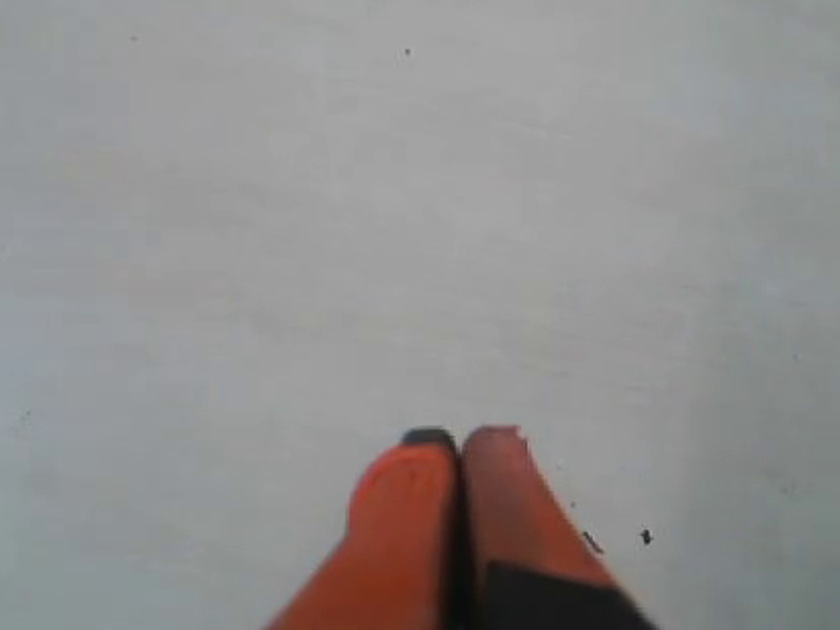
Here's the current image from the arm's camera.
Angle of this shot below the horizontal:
72°
